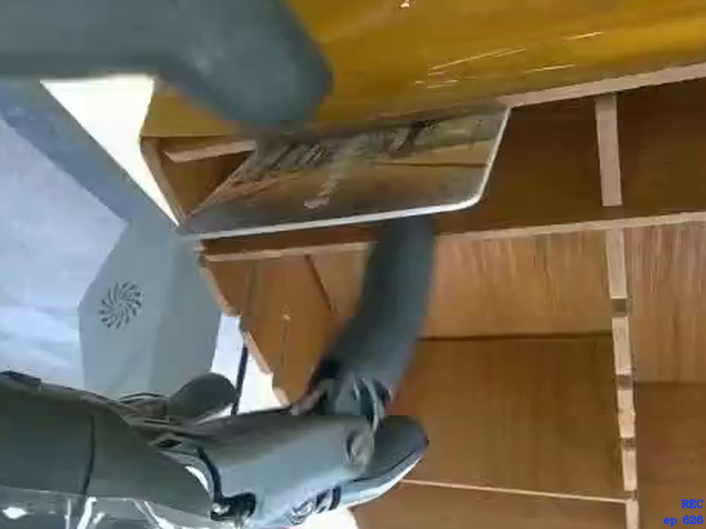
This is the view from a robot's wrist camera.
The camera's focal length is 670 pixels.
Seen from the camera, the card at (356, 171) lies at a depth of 120 mm.
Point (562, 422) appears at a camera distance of 217 mm.
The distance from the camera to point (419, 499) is 247 mm.
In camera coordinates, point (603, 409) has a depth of 215 mm.
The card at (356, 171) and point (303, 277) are 113 mm apart.
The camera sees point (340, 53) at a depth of 146 mm.
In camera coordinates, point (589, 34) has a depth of 125 mm.
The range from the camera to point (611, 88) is 122 mm.
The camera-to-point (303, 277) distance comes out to 230 mm.
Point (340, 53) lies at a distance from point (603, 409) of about 141 mm.
